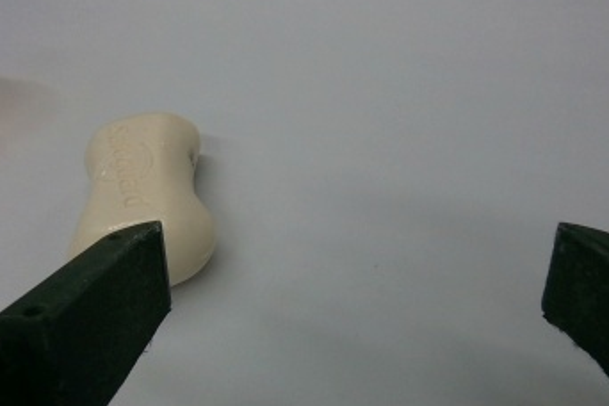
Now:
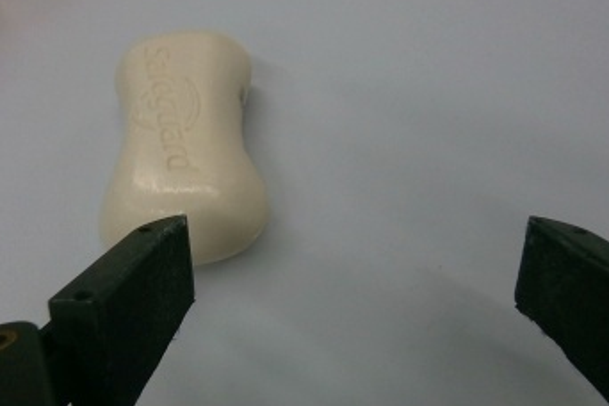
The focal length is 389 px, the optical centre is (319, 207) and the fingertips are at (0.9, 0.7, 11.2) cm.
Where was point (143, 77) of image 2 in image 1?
[106, 147]
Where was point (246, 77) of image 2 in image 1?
[195, 142]
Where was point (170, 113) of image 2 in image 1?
[127, 168]
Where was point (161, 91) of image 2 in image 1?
[120, 155]
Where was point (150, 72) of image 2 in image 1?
[112, 143]
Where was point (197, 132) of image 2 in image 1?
[149, 178]
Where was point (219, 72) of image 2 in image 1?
[170, 137]
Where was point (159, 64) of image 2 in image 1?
[119, 137]
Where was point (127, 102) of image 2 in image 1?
[93, 168]
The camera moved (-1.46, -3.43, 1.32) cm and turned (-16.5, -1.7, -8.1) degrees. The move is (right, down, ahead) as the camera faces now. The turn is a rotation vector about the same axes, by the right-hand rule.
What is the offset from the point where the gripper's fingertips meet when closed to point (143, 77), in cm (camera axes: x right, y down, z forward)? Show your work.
In image 1: (106, 147)
Lens distortion: small
Corrected for the turn = (106, 147) rotated by (16.5, 1.7, 8.1) degrees = (119, -7)
Disparity in y = -7 − 77 = -84 px
Pixels from centre = -7 − 207 = -214 px
Depth = (focal length × move down − pixels from centre × move ahead) / disparity = (389 × (-3.43) − (-214) × 1.32) / (-84) = (-1334.27 − (-282.48)) / (-84) = -1051.79 / (-84) = 12.5 cm
Right of the camera = (x − centre x) × depth / focal length = (143 − 319) × 12.5 / 389 = -5.7 cm
Down from the camera = (y − centre y) × depth / focal length = (77 − 207) × 12.5 / 389 = -4.2 cm
Offset = (right, down, depth) − fingertips = (-5.7, -4.2, 12.5) − (0.9, 0.7, 11.2) = (-6.6, -4.9, 1.3) cm
Between the fingers? no
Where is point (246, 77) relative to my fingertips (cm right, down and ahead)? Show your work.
In image 1: (195, 142)
Lens distortion: small
Corrected for the turn = (195, 142) rotated by (16.5, 1.7, 8.1) degrees = (215, 0)
Disparity in y = 0 − 77 = -77 px
Pixels from centre = 0 − 207 = -207 px
Depth = (focal length × move down − pixels from centre × move ahead) / disparity = (389 × (-3.43) − (-207) × 1.32) / (-77) = (-1334.27 − (-273.24)) / (-77) = -1061.03 / (-77) = 13.8 cm
Right of the camera = (x − centre x) × depth / focal length = (246 − 319) × 13.8 / 389 = -2.6 cm
Down from the camera = (y − centre y) × depth / focal length = (77 − 207) × 13.8 / 389 = -4.6 cm
Offset = (right, down, depth) − fingertips = (-2.6, -4.6, 13.8) − (0.9, 0.7, 11.2) = (-3.5, -5.3, 2.6) cm
Between the fingers? no
